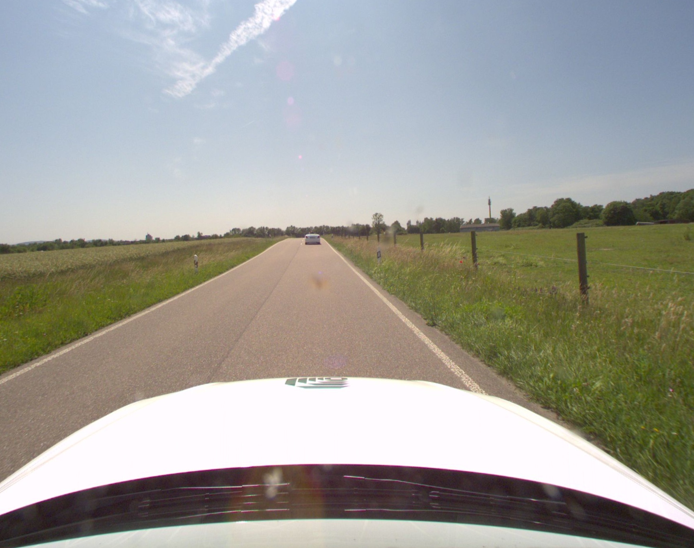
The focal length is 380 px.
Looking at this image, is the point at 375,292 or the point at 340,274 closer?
the point at 375,292

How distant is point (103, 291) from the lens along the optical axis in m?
9.04

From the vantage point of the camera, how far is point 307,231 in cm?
4082

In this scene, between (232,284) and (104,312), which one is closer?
(104,312)

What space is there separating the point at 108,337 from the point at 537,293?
7.48 meters

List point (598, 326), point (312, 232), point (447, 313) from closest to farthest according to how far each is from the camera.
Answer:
point (598, 326) → point (447, 313) → point (312, 232)

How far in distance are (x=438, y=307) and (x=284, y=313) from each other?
2.76 m

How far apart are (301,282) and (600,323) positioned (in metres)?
8.04

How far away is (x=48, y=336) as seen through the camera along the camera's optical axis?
18.9 feet

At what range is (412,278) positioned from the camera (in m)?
11.3

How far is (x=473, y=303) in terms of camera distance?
22.6 ft

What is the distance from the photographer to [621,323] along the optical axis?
533 centimetres

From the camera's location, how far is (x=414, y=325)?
6.47 metres

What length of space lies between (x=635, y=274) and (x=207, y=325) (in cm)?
1065

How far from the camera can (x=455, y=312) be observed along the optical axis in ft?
21.0

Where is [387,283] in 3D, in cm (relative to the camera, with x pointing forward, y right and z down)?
(1061, 105, 24)

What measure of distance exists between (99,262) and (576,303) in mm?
19367

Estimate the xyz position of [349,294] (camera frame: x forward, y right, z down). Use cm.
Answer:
(944, 1, 47)

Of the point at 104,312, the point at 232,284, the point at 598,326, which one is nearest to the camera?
the point at 598,326

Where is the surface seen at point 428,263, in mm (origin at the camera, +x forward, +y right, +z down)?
(13769, 2805, -409)

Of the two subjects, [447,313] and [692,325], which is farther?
[447,313]

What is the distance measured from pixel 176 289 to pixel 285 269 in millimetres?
5452

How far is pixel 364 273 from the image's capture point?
14316 millimetres
